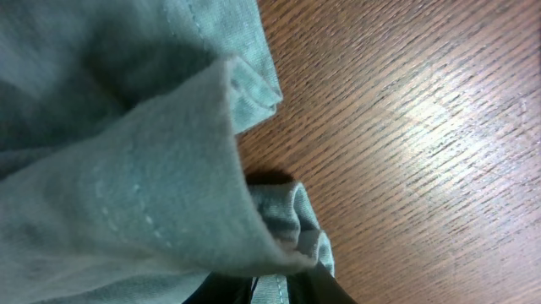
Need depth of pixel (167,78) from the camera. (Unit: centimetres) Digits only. 7.3
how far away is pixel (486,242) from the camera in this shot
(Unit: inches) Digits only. 4.0
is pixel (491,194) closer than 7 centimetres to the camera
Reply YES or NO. NO
